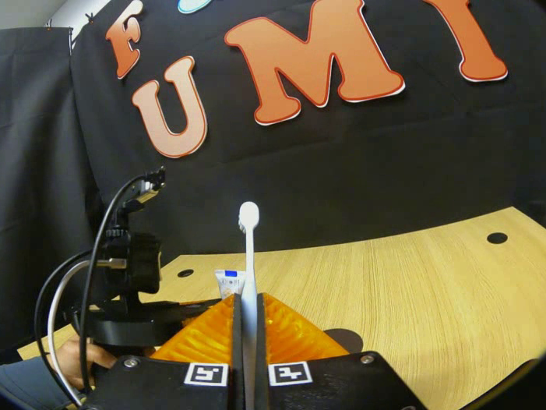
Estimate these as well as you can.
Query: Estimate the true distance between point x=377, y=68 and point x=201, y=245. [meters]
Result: ~0.817 m.
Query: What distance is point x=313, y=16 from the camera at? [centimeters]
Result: ~41.1 cm.
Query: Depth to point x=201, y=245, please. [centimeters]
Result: ~85.9 cm.
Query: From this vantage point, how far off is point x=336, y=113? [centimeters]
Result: ~51.9 cm.
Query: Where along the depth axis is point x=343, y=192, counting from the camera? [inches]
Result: ~23.7 in.
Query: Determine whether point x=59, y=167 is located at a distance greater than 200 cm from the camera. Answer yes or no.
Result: No.
